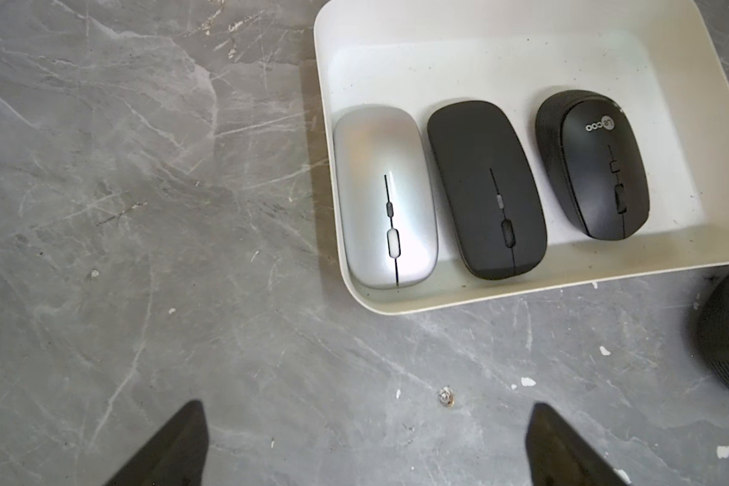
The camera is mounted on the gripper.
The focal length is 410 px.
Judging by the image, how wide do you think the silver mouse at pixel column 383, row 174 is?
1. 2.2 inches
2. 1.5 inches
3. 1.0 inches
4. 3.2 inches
1
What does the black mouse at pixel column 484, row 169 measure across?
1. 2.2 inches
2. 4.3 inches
1
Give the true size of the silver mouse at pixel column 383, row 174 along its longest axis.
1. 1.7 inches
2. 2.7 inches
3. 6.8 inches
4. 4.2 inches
4
